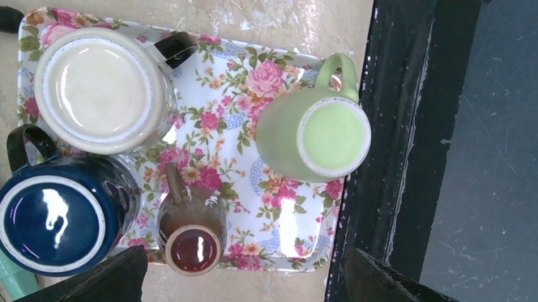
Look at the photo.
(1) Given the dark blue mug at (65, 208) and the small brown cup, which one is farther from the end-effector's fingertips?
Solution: the dark blue mug
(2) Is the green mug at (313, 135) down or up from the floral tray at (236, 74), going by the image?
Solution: down
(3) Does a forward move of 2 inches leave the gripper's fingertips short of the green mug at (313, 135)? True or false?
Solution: true
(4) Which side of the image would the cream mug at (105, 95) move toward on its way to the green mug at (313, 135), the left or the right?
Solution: right
